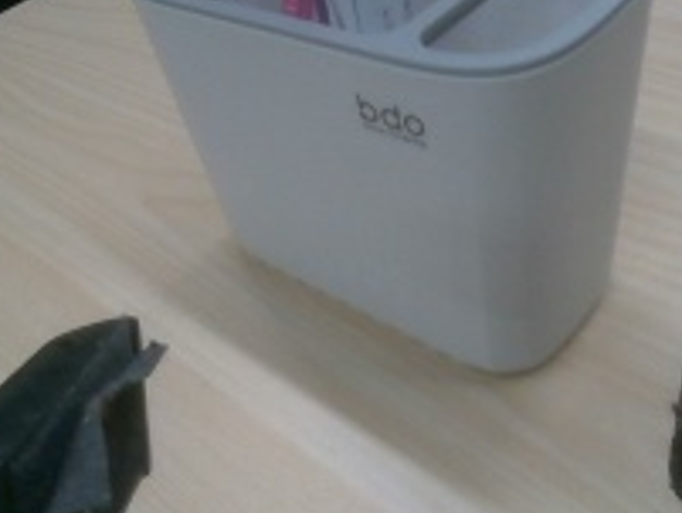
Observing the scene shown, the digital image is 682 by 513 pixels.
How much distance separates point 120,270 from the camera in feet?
1.020

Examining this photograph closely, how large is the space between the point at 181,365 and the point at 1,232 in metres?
0.137

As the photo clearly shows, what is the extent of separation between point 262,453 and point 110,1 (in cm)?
39.3

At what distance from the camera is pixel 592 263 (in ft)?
0.739

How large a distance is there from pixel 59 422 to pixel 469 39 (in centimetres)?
14.3

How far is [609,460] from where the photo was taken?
0.211 m

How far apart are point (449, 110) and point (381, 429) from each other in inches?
4.32

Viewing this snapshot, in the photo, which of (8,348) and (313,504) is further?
(8,348)

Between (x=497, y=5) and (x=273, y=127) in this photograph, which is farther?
(x=273, y=127)

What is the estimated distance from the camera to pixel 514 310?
211mm

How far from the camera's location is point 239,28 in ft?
0.648

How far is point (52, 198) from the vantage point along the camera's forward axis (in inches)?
14.11

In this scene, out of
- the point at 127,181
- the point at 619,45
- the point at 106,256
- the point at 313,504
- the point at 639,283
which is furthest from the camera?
the point at 127,181

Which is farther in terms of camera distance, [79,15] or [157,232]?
[79,15]

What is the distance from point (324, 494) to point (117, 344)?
0.474 ft

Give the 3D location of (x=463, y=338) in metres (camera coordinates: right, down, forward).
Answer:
(0.038, 0.026, 0.229)

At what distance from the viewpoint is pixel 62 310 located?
0.983ft

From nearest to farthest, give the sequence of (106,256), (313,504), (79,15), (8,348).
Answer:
1. (313,504)
2. (8,348)
3. (106,256)
4. (79,15)

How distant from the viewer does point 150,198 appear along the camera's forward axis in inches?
13.53

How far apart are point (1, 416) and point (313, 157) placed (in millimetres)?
154

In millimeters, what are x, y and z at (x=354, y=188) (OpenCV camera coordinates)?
(4, -19, 212)

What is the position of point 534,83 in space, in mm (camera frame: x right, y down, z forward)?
(41, -36, 158)

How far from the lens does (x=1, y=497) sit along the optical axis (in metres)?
0.063
